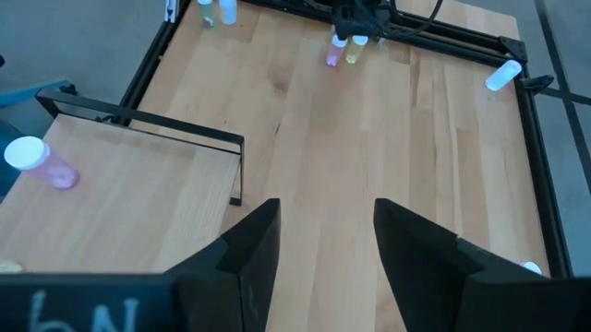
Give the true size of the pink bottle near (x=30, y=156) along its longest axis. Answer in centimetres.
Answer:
about 6.2 centimetres
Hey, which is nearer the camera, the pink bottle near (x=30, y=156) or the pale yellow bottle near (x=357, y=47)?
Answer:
the pink bottle
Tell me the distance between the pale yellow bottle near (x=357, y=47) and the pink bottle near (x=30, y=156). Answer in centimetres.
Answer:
about 51.8 centimetres
